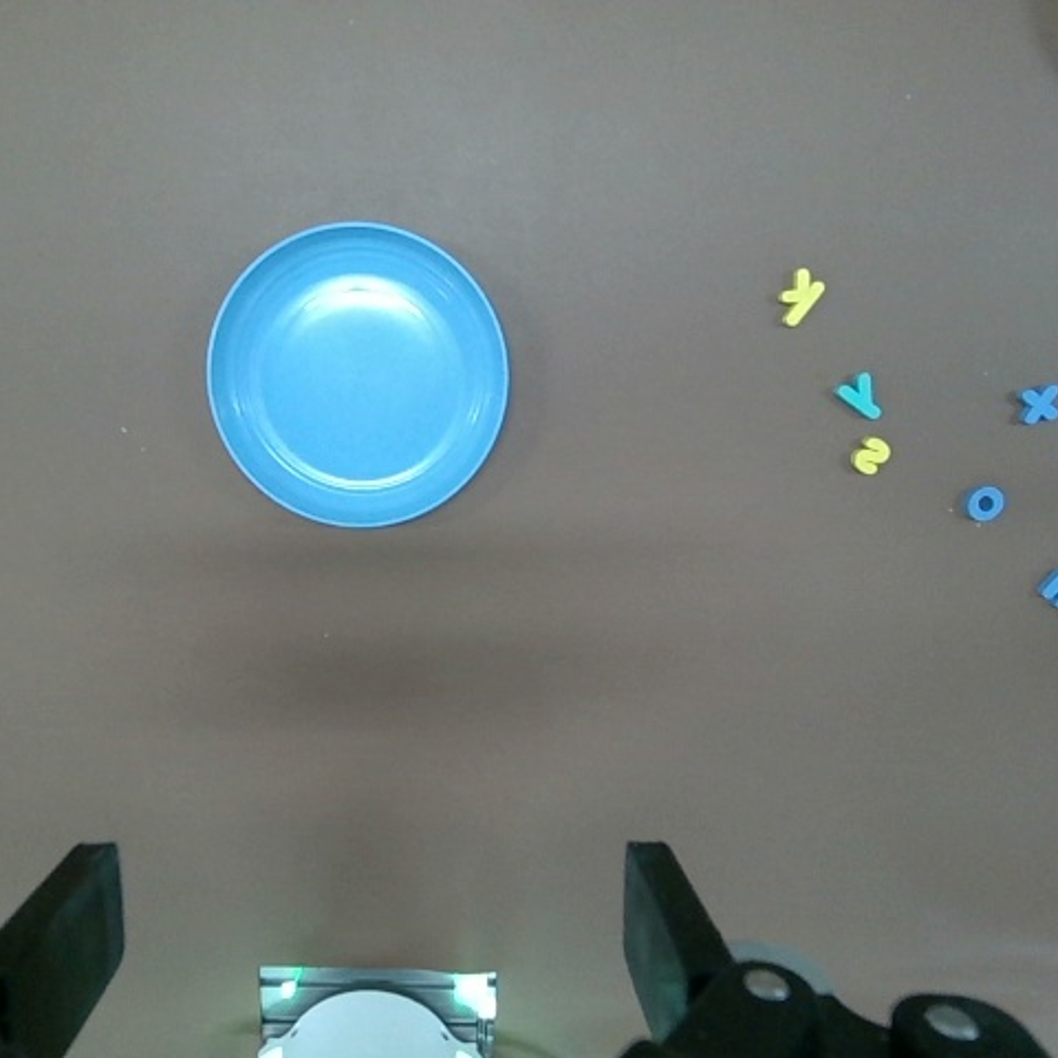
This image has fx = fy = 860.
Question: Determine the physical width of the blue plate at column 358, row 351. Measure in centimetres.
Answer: 19.6 cm

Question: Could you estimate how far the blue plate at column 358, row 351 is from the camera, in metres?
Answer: Around 0.571 m.

